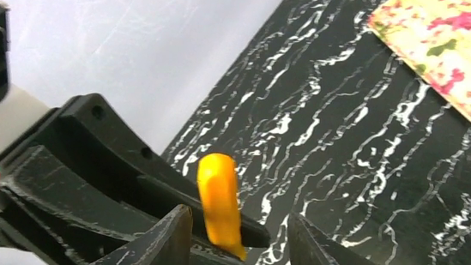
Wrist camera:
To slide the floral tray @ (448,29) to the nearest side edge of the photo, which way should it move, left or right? Right
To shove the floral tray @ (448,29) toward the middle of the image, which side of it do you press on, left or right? Right
